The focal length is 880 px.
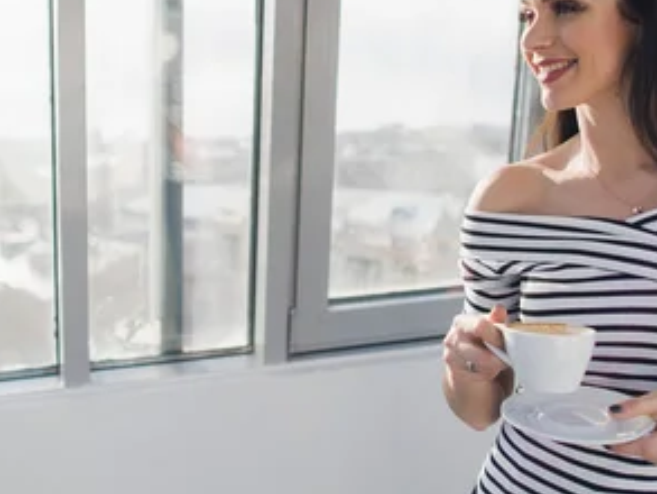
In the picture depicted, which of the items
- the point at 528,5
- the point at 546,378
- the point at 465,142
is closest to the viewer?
the point at 546,378

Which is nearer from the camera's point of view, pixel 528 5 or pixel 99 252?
pixel 528 5

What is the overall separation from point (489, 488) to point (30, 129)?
3.60 feet

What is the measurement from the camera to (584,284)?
1035 millimetres

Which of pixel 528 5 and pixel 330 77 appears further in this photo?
pixel 330 77

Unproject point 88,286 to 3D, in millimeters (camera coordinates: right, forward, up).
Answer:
(-480, 1727, -78)

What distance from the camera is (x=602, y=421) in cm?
92

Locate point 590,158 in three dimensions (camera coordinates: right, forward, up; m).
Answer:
(0.33, 1.13, 0.11)

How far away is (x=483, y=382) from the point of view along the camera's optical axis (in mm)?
1149

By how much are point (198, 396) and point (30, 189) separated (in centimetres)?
53

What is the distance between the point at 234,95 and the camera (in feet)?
6.06

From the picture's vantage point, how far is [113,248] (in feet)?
5.93

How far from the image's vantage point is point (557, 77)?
1.05 metres

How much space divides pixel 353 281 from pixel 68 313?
66cm

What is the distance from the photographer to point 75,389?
169 cm

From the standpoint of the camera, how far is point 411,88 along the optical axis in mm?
1998

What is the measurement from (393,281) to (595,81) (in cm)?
110

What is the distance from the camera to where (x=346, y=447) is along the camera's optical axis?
1.90m

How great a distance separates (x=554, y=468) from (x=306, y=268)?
0.93 metres

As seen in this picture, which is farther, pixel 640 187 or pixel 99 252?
pixel 99 252

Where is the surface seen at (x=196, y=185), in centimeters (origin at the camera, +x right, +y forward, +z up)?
(-28, 186, 13)

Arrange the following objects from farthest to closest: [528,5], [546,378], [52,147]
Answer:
[52,147] → [528,5] → [546,378]

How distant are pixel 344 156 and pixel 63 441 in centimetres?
84
